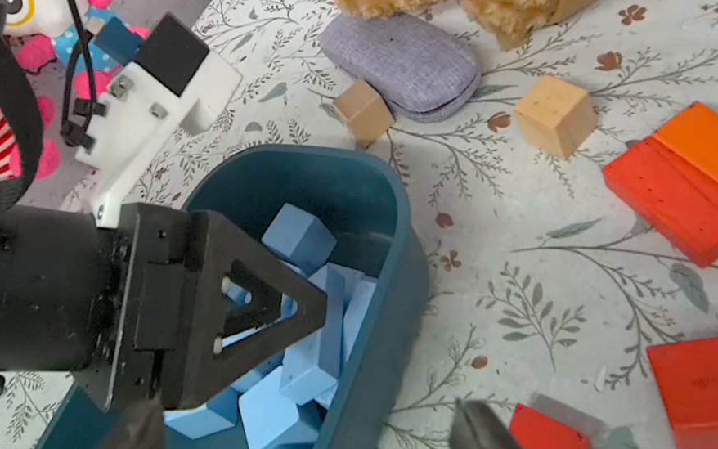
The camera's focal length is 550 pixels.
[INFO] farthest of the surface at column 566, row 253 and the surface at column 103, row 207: The surface at column 566, row 253
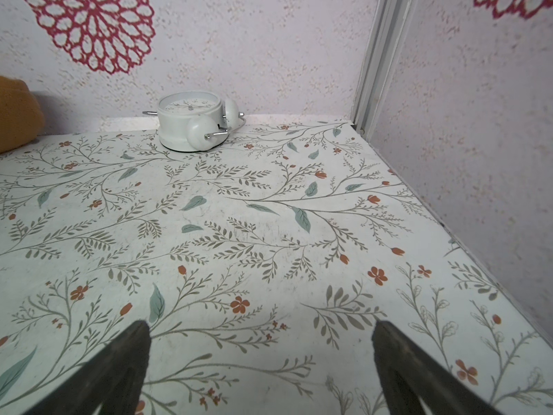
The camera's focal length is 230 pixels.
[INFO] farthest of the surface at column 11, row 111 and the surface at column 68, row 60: The surface at column 68, row 60
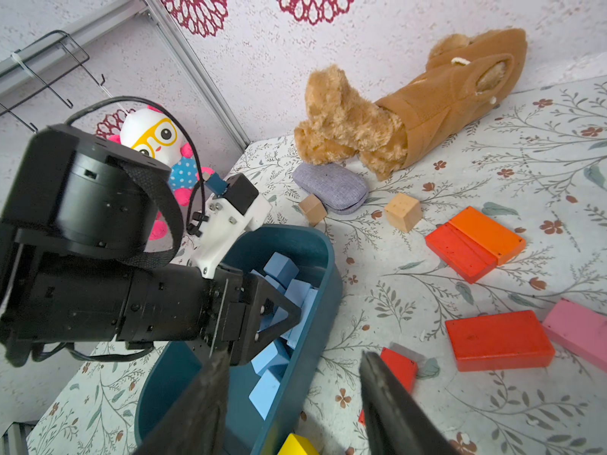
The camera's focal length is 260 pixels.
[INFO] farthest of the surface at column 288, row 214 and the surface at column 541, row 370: The surface at column 288, row 214
